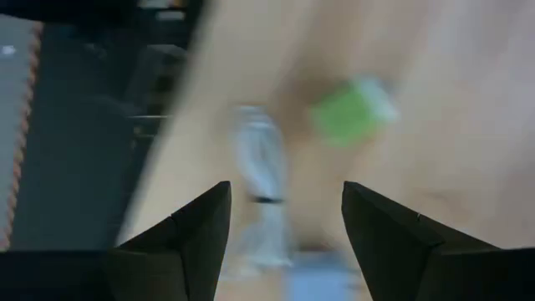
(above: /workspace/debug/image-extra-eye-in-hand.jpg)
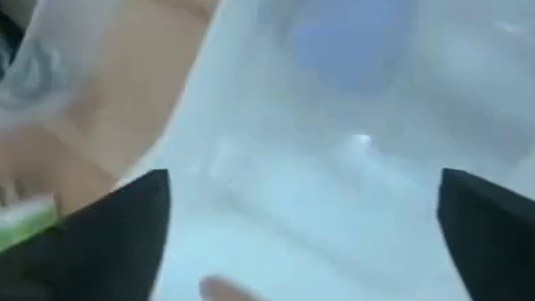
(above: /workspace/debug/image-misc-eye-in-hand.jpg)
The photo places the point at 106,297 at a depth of 7.4 centimeters.
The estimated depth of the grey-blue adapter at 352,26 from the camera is 20.4 centimeters.
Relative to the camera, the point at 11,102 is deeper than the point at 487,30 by 8.7 centimeters.
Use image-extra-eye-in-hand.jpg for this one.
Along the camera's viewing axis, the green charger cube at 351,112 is 17.5 centimeters out.
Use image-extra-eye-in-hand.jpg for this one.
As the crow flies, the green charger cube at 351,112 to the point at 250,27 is 8.4 centimeters.
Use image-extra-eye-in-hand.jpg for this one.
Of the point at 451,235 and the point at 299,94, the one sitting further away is the point at 299,94.
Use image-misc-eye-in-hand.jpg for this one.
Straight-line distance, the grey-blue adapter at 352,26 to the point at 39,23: 17.2 centimeters.
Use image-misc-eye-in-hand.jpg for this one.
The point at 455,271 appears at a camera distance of 21.2 centimeters.
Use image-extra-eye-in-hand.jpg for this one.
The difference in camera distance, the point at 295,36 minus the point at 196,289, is 10.7 centimeters.
